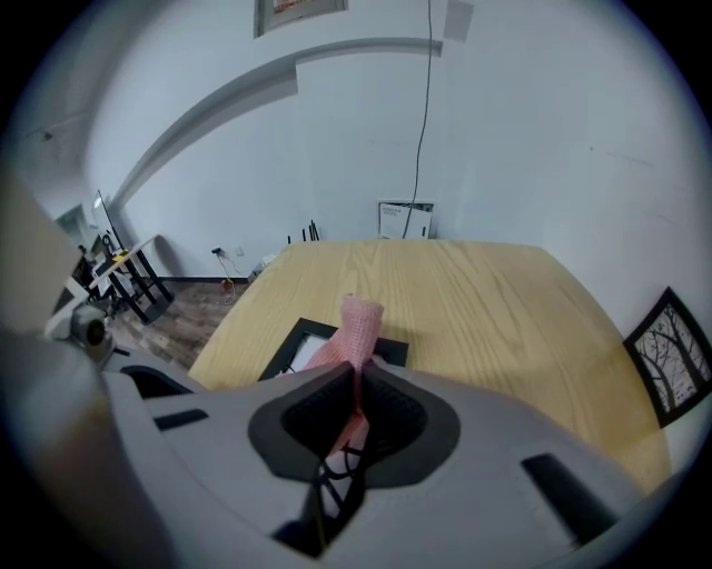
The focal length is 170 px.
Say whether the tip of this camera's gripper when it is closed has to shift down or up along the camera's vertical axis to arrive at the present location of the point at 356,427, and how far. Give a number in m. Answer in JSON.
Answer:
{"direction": "down", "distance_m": 0.051}

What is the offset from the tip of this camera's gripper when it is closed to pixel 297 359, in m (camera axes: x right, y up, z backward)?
(-0.046, -0.017, -0.027)

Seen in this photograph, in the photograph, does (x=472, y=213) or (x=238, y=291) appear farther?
(x=238, y=291)

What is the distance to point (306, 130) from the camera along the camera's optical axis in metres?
0.637

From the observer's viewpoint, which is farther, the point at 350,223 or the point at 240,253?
the point at 240,253

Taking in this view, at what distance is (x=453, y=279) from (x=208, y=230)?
1655mm

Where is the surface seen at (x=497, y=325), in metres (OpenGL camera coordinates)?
(0.155, -0.051, -0.151)

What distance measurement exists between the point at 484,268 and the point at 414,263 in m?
0.117

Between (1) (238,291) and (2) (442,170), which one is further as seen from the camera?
(1) (238,291)

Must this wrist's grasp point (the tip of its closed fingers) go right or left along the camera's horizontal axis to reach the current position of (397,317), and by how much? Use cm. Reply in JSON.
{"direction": "right", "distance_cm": 5.0}

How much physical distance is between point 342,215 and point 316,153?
34.5 centimetres

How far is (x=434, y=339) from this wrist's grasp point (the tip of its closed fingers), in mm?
93

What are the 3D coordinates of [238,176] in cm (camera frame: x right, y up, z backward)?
(-74.3, 64.4, -81.8)

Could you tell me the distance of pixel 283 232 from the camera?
1.022 meters

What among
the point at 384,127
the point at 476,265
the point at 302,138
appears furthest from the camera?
the point at 302,138

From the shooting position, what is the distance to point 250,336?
168 mm

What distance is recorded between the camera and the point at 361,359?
0.336 ft

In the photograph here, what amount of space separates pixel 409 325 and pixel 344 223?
84.8 centimetres

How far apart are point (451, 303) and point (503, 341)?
0.234ft

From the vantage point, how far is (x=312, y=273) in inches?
10.02

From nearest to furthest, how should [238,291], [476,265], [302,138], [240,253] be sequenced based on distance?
1. [476,265]
2. [302,138]
3. [240,253]
4. [238,291]

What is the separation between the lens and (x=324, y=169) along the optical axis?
2.468 feet

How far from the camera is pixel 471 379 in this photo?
114mm

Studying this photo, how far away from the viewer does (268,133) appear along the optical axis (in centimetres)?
65.9

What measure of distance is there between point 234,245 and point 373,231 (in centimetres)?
107.9

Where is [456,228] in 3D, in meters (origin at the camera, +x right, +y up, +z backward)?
(0.501, 0.259, -0.761)

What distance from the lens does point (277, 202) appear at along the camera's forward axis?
90.1cm
